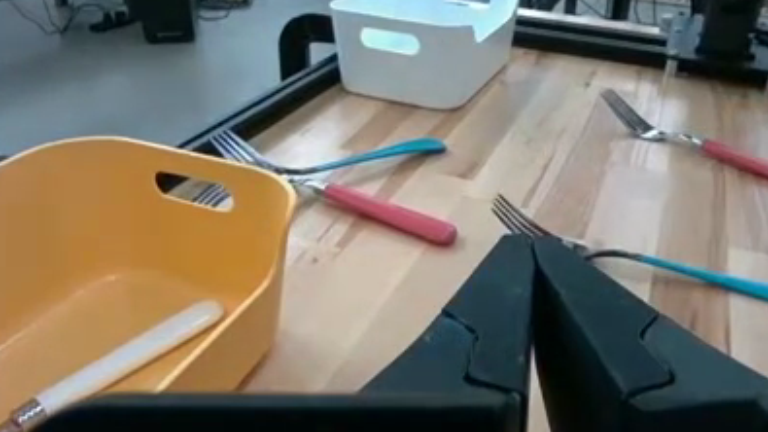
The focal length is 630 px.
1. Would the right arm have the shorter reach to the yellow bin at (47, 257), if arms stood at the photo's left and right edges?
no
2. Suppose the yellow bin at (47, 257) gets nudged to the left in the picture; would it end up more centred?
no
